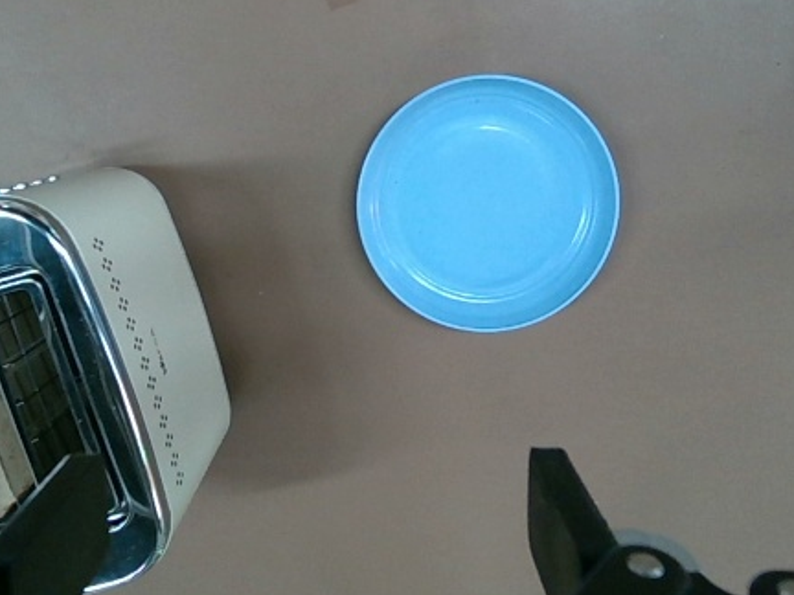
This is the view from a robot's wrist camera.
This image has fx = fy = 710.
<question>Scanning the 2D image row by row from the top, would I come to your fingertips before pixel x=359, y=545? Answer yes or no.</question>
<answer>Yes</answer>
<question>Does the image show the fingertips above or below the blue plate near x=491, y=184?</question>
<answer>Below</answer>
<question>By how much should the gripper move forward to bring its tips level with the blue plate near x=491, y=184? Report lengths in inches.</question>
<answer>16 inches</answer>
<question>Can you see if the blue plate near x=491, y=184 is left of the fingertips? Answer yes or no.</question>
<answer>No</answer>
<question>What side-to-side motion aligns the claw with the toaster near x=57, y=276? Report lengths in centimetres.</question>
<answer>Left: 16 centimetres</answer>
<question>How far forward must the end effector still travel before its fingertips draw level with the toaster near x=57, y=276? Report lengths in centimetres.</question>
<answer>24 centimetres</answer>
